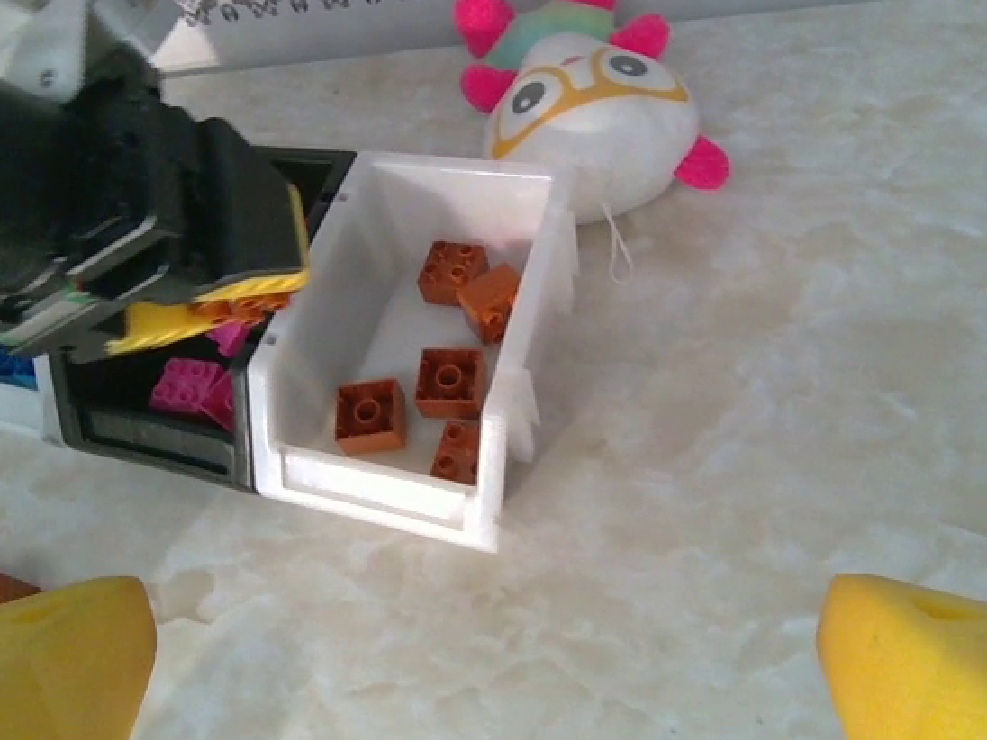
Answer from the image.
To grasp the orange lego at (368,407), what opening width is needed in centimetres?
Approx. 3.6 centimeters
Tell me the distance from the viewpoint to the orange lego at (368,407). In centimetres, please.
Approx. 36.2 centimeters
